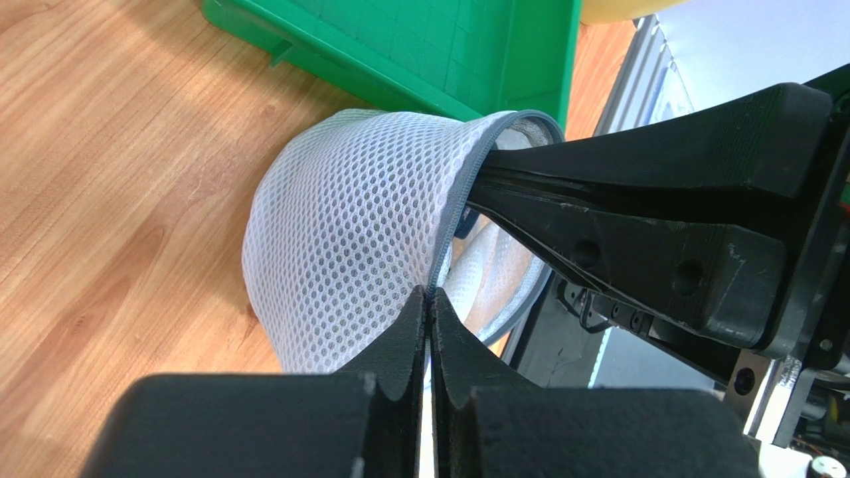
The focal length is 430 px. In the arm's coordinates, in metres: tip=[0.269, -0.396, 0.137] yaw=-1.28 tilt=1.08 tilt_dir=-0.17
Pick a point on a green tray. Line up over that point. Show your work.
Green tray: pixel (459, 58)
Going straight down, the gripper lands at: (428, 298)
Gap right in the picture: about 0.126 m
Gap up in the picture: about 0.168 m
Picture right, in the arm's axes = (cos(yaw), sin(yaw)) = (cos(-1.28), sin(-1.28)) = (0.287, -0.958)
Picture up, in the arm's axes = (-sin(yaw), cos(yaw)) = (0.958, 0.287)
Move = gap right * picture right + gap up * picture up = 0.126 * (0.287, -0.958) + 0.168 * (0.958, 0.287) = (0.197, -0.072) m
Goal = tip + move = (0.269, -0.396) + (0.197, -0.072) = (0.466, -0.468) m
Distance to move = sqrt(0.197^2 + (-0.072)^2) = 0.210 m
Lined up already (within 0.02 m)? 0.210 >= 0.02, so no
